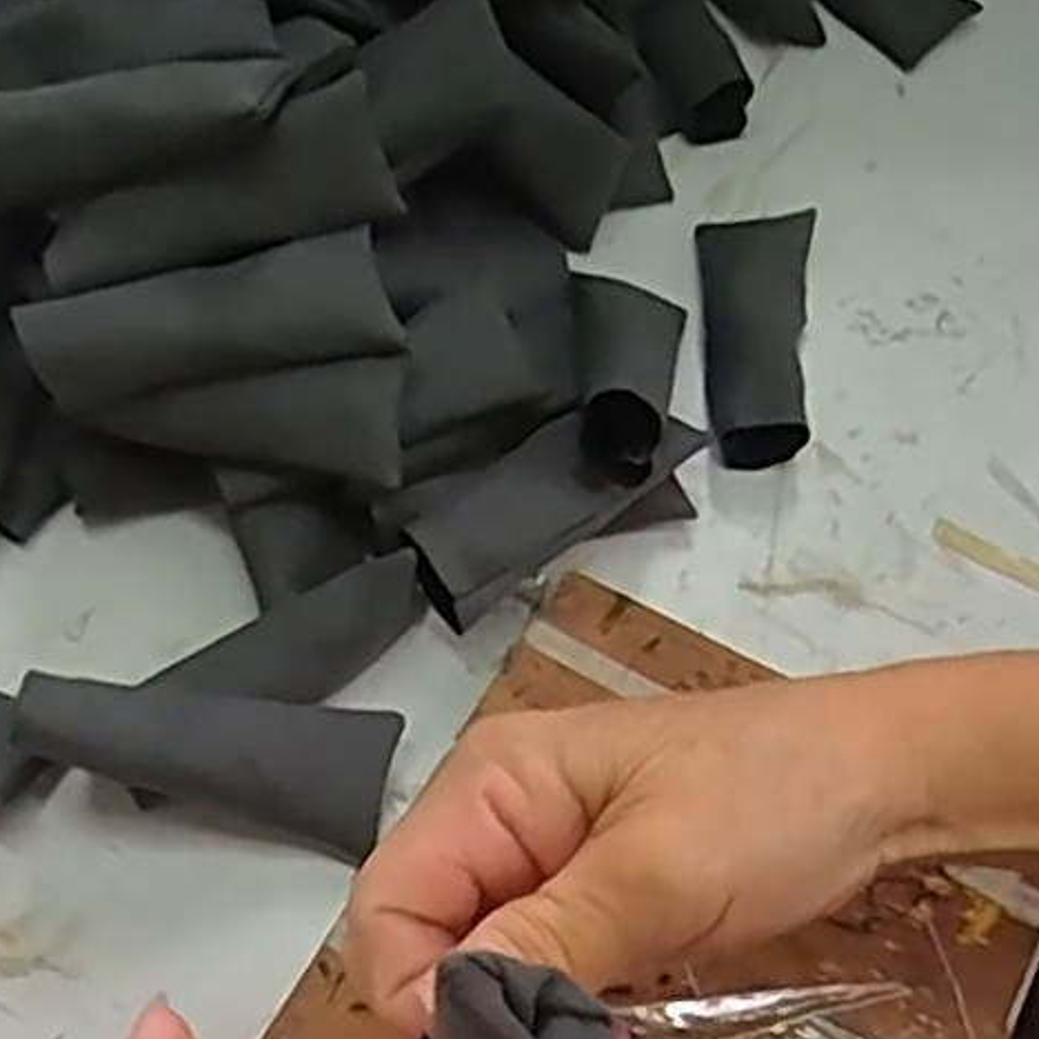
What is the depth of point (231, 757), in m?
0.38
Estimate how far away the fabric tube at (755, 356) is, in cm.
47.9
